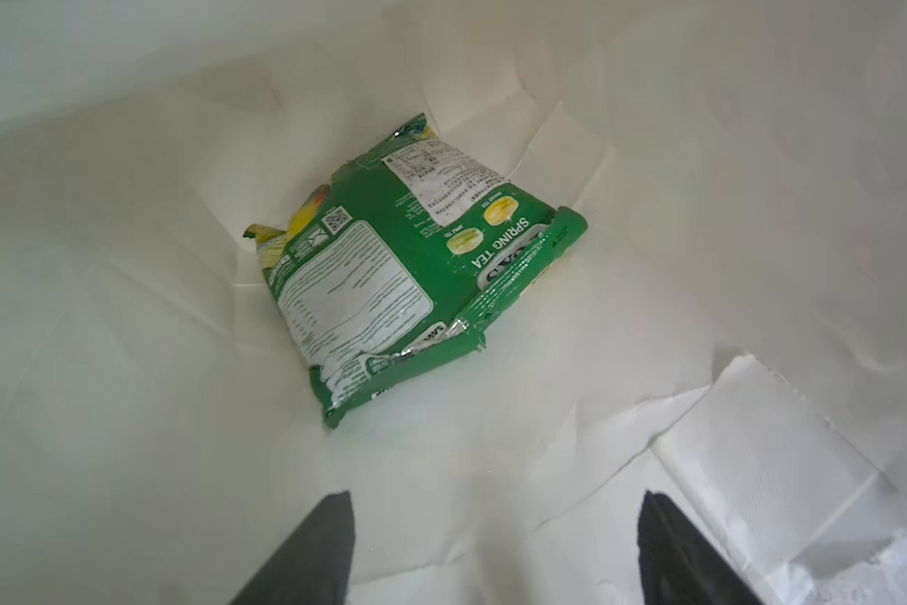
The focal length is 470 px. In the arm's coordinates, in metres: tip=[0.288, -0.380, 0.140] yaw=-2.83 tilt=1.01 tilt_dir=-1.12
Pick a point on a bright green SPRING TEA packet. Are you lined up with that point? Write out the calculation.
Bright green SPRING TEA packet: pixel (397, 265)
Where the gripper would land if lowered straight down: (554, 529)
Offset right in the picture ≈ -0.070 m
Offset up in the picture ≈ 0.110 m
Picture right, in the arm's axes = (cos(yaw), sin(yaw)) = (cos(-2.83), sin(-2.83)) = (-0.952, -0.307)
Picture up, in the arm's axes = (-sin(yaw), cos(yaw)) = (0.307, -0.952)
Move = offset right × picture right + offset up × picture up = -0.070 × (-0.952, -0.307) + 0.110 × (0.307, -0.952) = (0.100, -0.083) m
Target = tip + move = (0.288, -0.380) + (0.100, -0.083) = (0.388, -0.463) m
Distance to move = √(0.100² + (-0.083)²) = 0.130 m
Lined up (within 0.02 m)? 0.130 ≥ 0.02, so no
